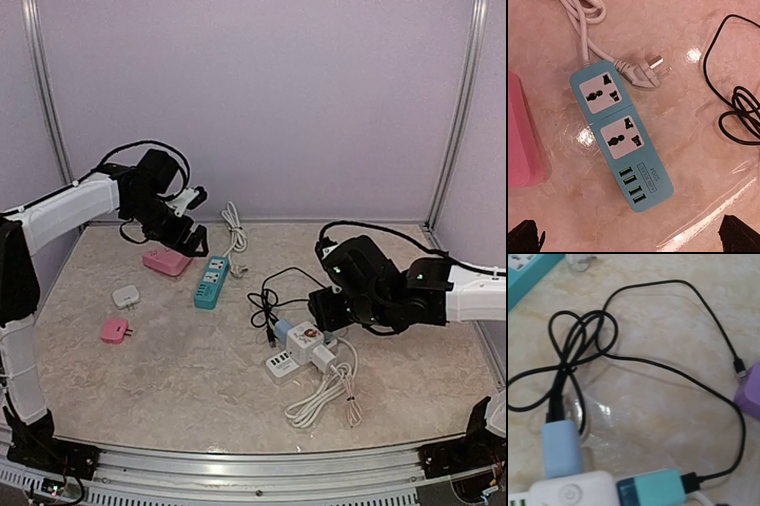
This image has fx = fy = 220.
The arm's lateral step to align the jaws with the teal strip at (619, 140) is 0.3 in to the left.
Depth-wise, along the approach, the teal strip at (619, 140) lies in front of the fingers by 4.8 in.
